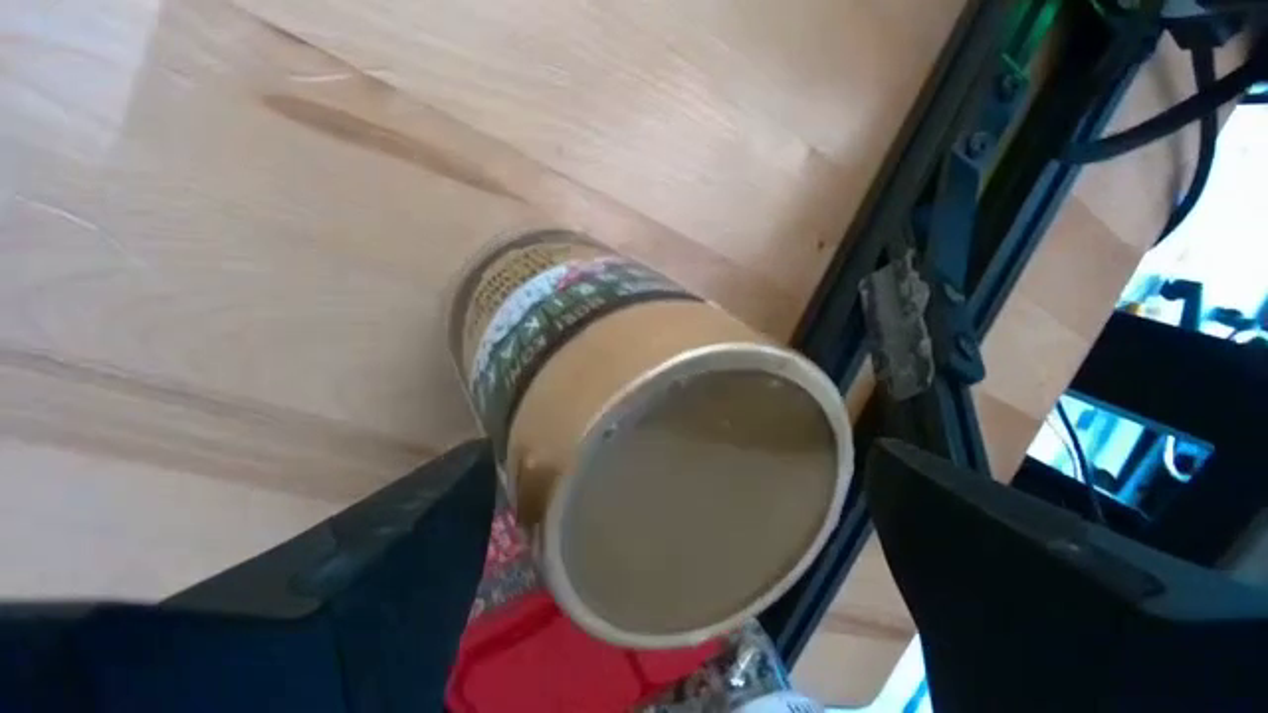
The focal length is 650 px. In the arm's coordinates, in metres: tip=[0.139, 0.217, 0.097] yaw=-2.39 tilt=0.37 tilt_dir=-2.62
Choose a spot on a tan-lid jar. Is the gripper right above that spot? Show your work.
Tan-lid jar: at (654, 466)
Where the gripper would land: (688, 457)
Offset right in the picture ≈ -0.006 m
Offset up in the picture ≈ -0.001 m
Picture right, in the arm's axes = (cos(yaw), sin(yaw)) = (cos(-2.39), sin(-2.39)) = (-0.731, -0.683)
Picture up, in the arm's axes = (-sin(yaw), cos(yaw)) = (0.683, -0.731)
Move = offset right · picture right + offset up · picture up = -0.006 · (-0.731, -0.683) + (-0.001) · (0.683, -0.731) = (0.004, 0.005) m
Target = tip + move = (0.139, 0.217) + (0.004, 0.005) = (0.143, 0.222) m
Distance to move = √(0.004² + 0.005²) = 0.006 m
Lined up (within 0.02 m)? 0.006 < 0.02, so yes
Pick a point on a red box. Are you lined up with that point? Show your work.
Red box: at (545, 664)
Where the gripper would land: (688, 457)
Offset right in the picture ≈ -0.024 m
Offset up in the picture ≈ -0.062 m
Picture right, in the arm's axes = (cos(yaw), sin(yaw)) = (cos(-2.39), sin(-2.39)) = (-0.731, -0.683)
Picture up, in the arm's axes = (-sin(yaw), cos(yaw)) = (0.683, -0.731)
Move = offset right · picture right + offset up · picture up = -0.024 · (-0.731, -0.683) + (-0.062) · (0.683, -0.731) = (-0.025, 0.062) m
Target = tip + move = (0.139, 0.217) + (-0.025, 0.062) = (0.114, 0.279) m
Distance to move = √((-0.025)² + 0.062²) = 0.067 m
Lined up (within 0.02 m)? 0.067 ≥ 0.02, so no
